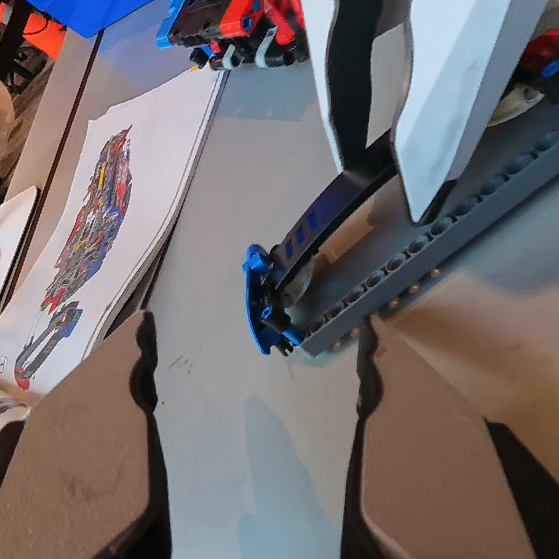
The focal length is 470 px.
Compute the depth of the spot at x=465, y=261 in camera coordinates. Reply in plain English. About 146 mm from the camera.
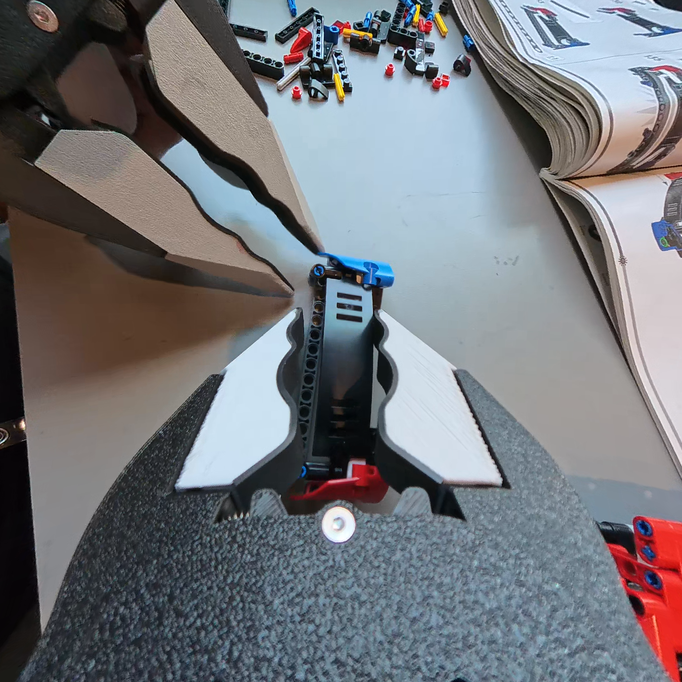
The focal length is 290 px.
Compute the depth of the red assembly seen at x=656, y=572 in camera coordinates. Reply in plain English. About 100 mm from the camera.
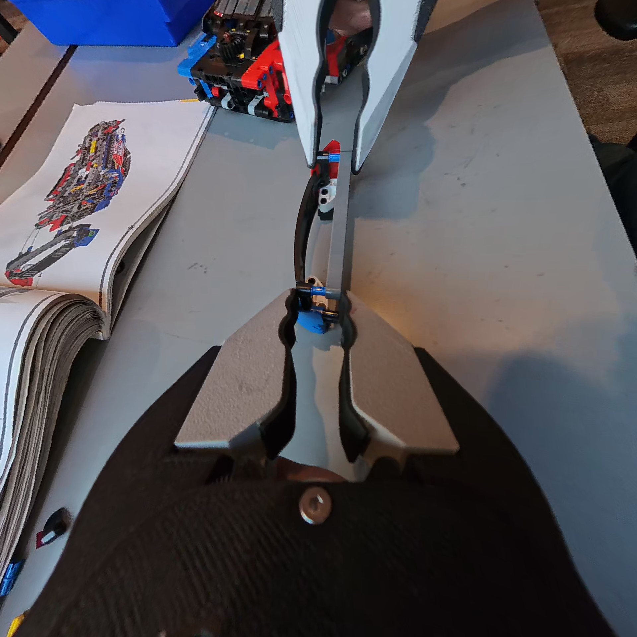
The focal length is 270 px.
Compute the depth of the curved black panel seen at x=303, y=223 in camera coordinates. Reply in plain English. About 162 mm from the camera.
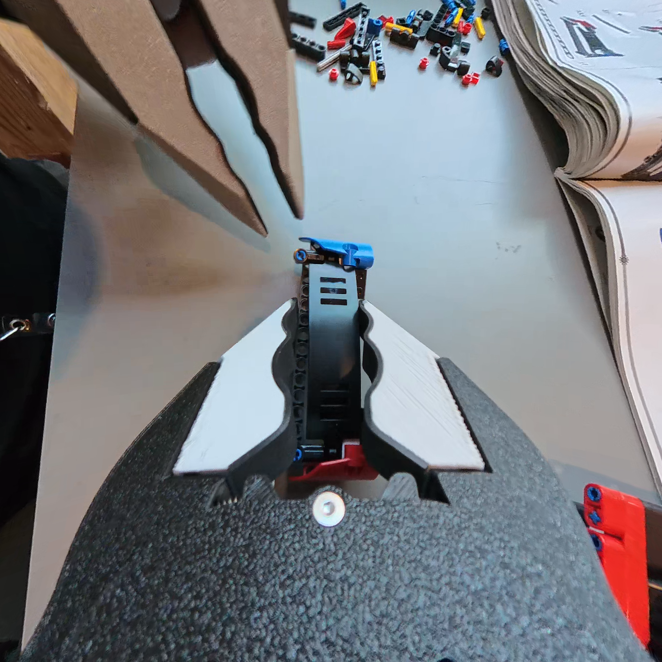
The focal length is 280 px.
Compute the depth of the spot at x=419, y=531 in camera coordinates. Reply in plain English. About 49 mm from the camera.
